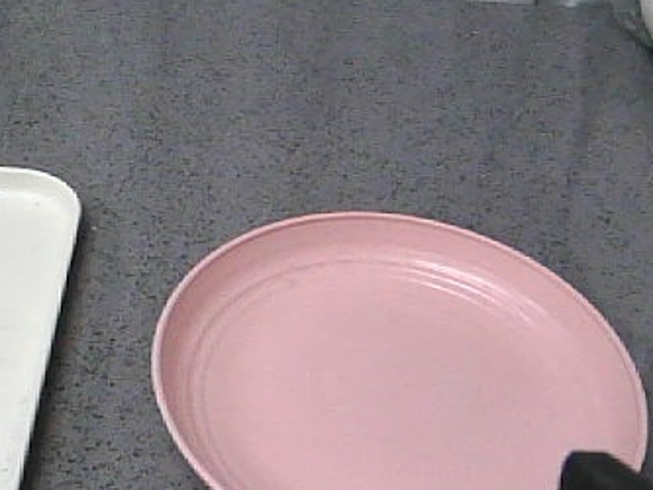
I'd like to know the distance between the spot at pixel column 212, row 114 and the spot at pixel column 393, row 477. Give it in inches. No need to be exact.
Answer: The distance is about 11in.
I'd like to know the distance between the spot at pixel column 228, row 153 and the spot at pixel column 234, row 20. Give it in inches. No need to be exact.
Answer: The distance is about 7in.
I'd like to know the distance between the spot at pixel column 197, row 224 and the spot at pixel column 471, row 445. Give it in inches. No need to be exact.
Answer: The distance is about 7in.
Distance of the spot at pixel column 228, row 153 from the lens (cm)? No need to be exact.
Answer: The spot at pixel column 228, row 153 sits about 55cm away.
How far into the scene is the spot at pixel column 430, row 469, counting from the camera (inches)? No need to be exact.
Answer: 15in, roughly.
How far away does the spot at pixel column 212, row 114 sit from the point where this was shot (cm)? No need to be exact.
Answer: About 58cm.
